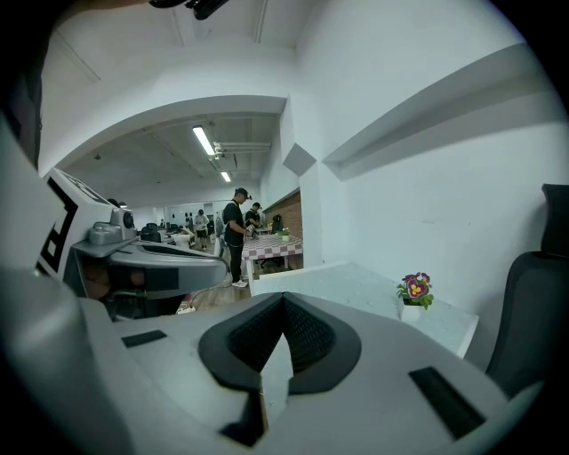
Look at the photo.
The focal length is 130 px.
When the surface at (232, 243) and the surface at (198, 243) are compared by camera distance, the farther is the surface at (198, 243).
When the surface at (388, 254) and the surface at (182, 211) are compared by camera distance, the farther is the surface at (182, 211).
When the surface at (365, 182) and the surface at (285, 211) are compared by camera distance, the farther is the surface at (285, 211).
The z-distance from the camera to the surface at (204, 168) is 4.35 meters.
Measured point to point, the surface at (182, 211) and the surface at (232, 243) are 3.87 meters apart.
